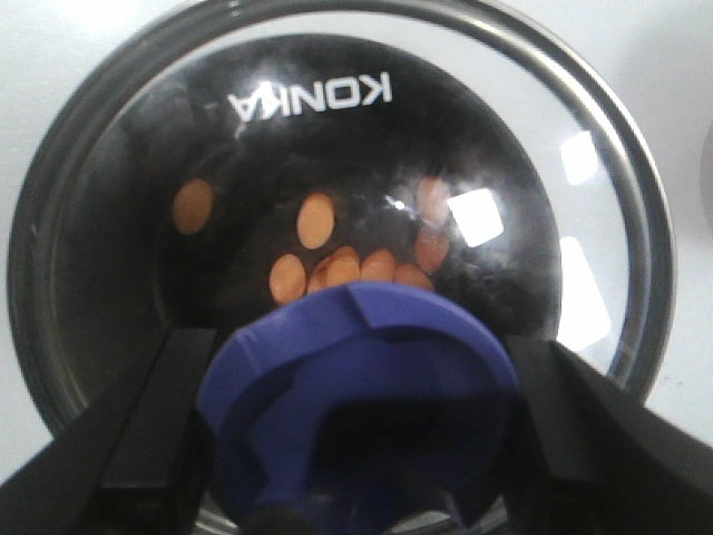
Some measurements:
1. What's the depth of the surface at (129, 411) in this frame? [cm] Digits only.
8.4
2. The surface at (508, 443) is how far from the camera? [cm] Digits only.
9.5
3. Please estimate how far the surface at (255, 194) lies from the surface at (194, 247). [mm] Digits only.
37
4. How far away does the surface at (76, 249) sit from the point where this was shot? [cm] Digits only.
18.3
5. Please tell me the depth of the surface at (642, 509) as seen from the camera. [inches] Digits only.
3.0
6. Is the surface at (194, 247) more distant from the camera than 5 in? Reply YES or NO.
YES
